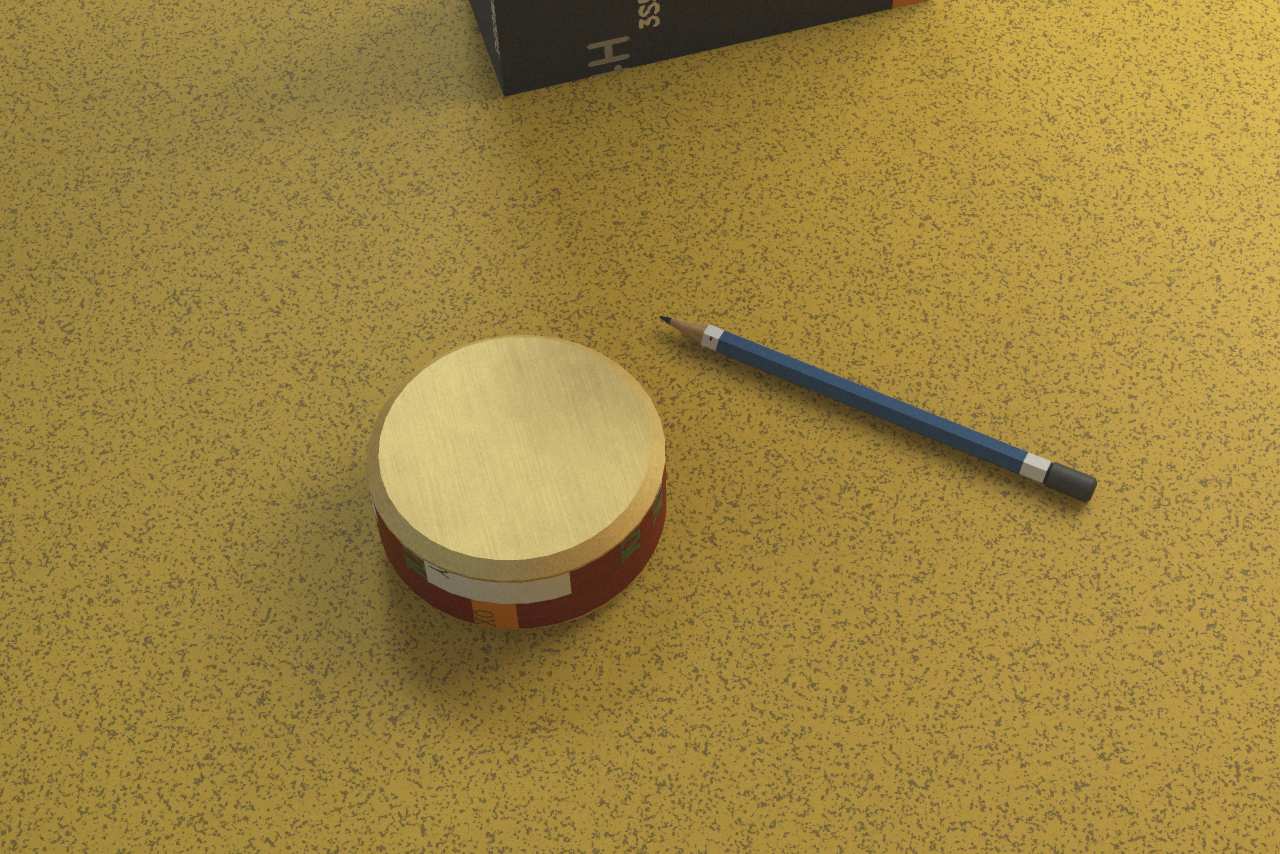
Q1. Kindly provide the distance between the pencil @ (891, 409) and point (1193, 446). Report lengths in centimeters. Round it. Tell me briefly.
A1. Best guess: 9cm.

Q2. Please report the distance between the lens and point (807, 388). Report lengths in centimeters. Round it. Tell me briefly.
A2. It's about 62cm away.

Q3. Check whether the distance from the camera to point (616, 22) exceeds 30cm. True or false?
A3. true

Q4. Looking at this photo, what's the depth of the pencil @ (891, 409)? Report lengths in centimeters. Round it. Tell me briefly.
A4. Somewhere near 61cm.

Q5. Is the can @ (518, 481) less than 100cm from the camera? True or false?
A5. true

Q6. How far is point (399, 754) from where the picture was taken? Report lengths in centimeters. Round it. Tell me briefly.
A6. About 55cm from the camera.

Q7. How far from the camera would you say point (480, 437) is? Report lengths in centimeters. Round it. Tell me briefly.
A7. About 57cm from the camera.

